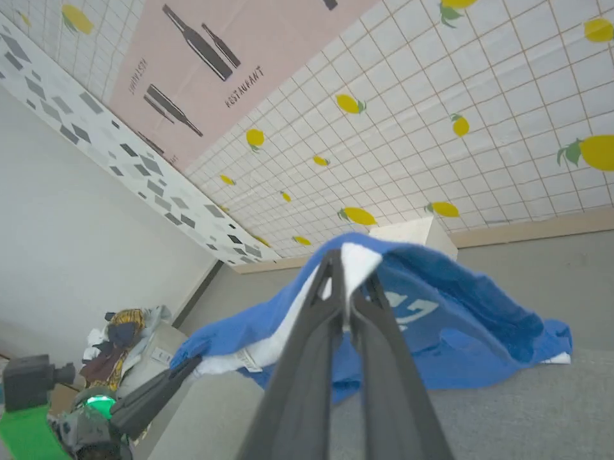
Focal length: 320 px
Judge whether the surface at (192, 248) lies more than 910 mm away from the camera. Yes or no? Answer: Yes.
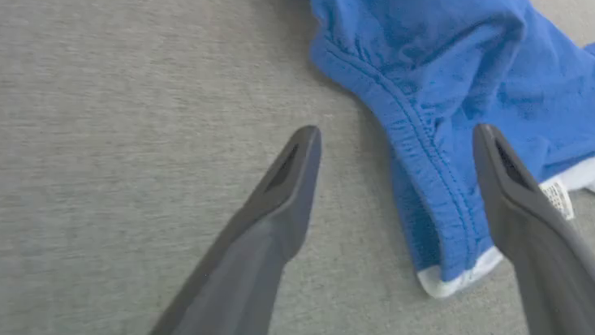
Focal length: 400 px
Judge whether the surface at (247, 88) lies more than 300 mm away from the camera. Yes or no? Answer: No.
